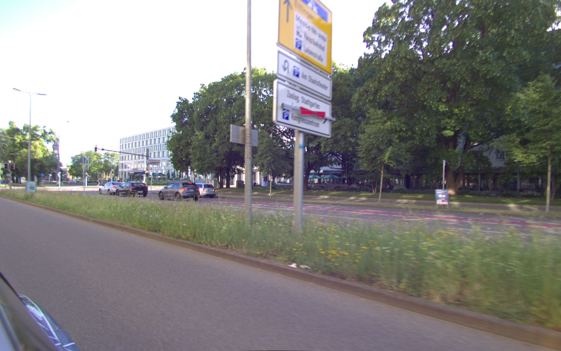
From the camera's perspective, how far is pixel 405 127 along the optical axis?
21.6 meters

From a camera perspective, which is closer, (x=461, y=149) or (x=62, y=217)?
(x=62, y=217)

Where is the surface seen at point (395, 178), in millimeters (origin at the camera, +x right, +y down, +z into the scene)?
(10791, 370, 26451)

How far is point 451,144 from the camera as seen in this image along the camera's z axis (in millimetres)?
27869

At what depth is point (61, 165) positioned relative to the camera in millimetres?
79834

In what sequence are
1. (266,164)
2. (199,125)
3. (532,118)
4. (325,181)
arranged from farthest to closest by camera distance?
(325,181), (199,125), (266,164), (532,118)

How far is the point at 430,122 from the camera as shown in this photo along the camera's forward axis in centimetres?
2015

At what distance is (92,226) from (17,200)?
1659 centimetres

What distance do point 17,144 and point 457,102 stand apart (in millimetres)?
97272

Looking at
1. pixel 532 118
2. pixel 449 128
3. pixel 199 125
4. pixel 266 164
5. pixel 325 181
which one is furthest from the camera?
pixel 325 181

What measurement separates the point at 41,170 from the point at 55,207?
79058 millimetres

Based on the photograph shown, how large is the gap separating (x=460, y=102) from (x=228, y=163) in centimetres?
3000

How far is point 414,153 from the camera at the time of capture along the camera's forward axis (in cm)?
2372

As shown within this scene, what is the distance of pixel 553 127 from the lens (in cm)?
1445

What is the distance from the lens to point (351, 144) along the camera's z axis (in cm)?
2755

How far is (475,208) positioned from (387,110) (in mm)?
9072

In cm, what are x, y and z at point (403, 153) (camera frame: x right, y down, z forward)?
(890, -145, 2030)

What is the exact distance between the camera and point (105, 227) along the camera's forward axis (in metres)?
8.94

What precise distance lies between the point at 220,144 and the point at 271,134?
21.7 feet

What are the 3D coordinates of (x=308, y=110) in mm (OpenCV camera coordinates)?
(659, -1254, 5877)

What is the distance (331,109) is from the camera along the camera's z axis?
6748mm

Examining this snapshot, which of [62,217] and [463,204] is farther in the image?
[463,204]

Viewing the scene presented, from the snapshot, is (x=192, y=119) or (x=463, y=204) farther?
(x=192, y=119)
